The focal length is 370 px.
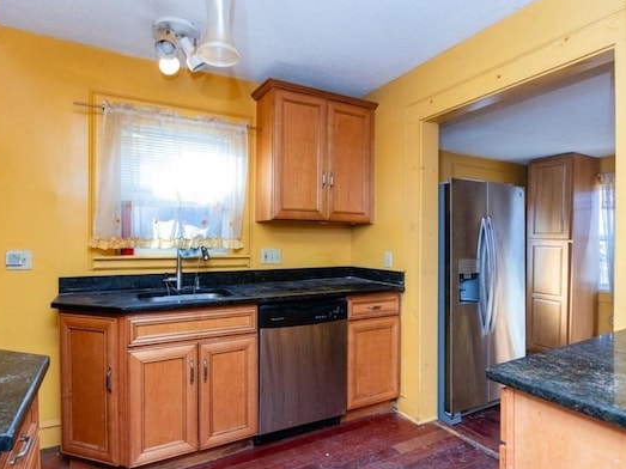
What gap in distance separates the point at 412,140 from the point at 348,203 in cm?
62

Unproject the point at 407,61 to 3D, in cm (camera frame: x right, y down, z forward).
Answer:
(61, -113, 245)

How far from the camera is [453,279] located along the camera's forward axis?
2.58 metres

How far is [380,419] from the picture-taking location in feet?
8.33

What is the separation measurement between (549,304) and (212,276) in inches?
151

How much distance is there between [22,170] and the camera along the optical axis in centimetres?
201

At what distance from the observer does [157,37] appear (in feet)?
6.48

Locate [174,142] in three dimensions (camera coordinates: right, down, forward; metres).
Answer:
(-0.92, -0.60, 2.37)

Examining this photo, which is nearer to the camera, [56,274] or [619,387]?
[619,387]

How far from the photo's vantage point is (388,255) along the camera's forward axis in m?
2.75

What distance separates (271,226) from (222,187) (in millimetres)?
479

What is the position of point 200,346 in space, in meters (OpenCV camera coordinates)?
(-0.61, 0.60, 1.94)

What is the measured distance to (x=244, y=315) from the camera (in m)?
2.07

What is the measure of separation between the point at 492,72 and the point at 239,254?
1.91 meters

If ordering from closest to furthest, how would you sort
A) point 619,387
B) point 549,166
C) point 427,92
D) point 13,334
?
1. point 619,387
2. point 13,334
3. point 427,92
4. point 549,166

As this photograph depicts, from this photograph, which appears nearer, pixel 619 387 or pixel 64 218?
pixel 619 387

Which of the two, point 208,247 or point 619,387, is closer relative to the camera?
point 619,387

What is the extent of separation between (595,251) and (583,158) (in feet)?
3.49

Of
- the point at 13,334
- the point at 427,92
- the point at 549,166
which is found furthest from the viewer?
the point at 549,166

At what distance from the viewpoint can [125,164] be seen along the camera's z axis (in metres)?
2.23

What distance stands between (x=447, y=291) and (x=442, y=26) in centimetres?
164

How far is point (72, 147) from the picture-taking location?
2131 millimetres

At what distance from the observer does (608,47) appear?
1602mm
